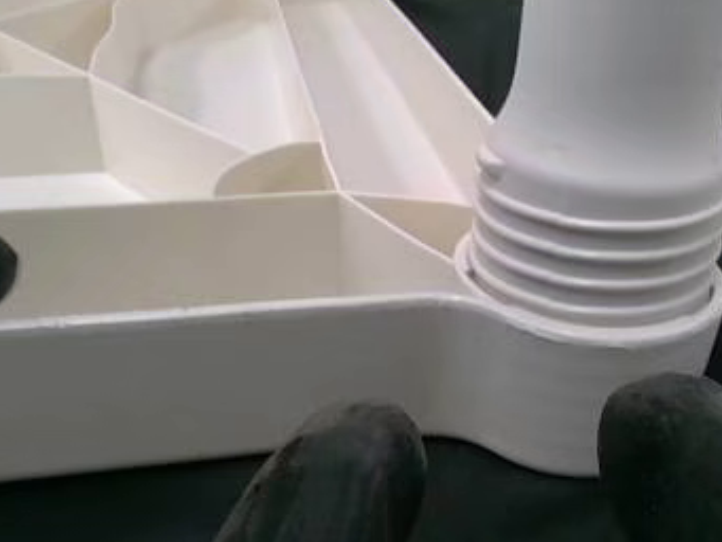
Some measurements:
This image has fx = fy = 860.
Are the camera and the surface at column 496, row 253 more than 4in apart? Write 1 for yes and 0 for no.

1

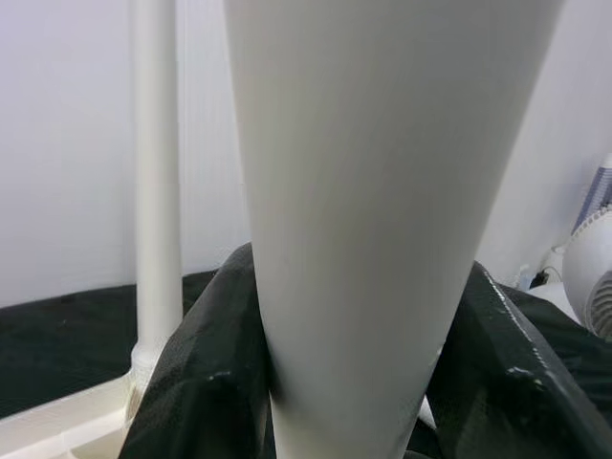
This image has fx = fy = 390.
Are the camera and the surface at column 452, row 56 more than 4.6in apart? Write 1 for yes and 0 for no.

0

